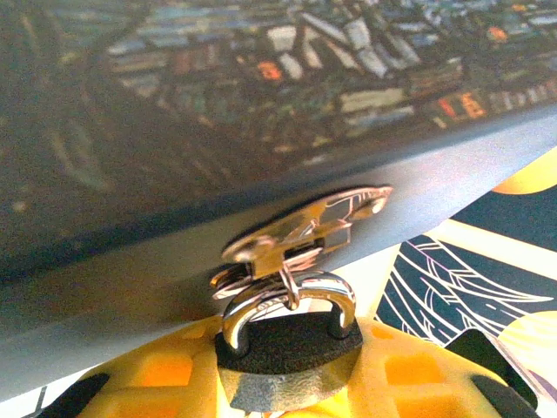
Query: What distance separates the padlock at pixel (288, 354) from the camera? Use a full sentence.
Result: From the lens, the padlock at pixel (288, 354) is about 7.5 cm away.
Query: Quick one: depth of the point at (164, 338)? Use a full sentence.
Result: The estimated depth of the point at (164, 338) from the camera is 7.8 cm.
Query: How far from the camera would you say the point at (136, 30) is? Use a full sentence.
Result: Relative to the camera, the point at (136, 30) sits at a depth of 4.9 cm.
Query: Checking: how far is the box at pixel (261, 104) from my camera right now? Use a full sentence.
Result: The scene depth at the box at pixel (261, 104) is 4.9 cm.
